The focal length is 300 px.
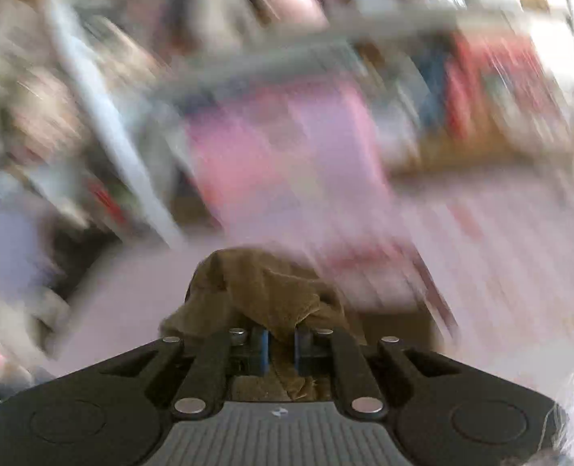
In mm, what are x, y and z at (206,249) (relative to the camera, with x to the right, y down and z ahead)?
(-157, 32, 575)

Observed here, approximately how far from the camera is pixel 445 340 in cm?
27.4

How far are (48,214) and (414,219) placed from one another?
82.3cm

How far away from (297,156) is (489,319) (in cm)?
38.6

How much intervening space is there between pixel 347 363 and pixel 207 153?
0.513m

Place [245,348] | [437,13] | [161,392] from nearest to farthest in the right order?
1. [161,392]
2. [245,348]
3. [437,13]

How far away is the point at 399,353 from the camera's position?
0.250ft

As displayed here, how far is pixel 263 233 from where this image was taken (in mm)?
536

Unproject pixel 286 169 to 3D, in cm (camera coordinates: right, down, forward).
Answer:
(0.0, -10.9, 51.2)

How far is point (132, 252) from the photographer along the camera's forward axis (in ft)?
2.257

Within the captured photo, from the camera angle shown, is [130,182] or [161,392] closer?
[161,392]

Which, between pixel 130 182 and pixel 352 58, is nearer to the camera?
pixel 352 58

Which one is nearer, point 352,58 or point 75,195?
point 352,58

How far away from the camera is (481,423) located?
4.1 cm

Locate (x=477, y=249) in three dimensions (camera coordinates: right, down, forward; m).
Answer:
(0.263, 0.020, 0.354)

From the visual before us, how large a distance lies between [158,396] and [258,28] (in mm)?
480

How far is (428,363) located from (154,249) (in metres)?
0.680

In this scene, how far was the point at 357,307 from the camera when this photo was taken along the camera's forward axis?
35.4 cm

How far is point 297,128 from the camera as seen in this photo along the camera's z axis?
1.631ft

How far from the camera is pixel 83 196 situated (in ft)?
2.649

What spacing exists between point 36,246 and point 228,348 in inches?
27.22

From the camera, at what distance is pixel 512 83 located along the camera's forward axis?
403mm

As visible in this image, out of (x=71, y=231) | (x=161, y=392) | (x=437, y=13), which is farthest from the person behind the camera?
(x=71, y=231)
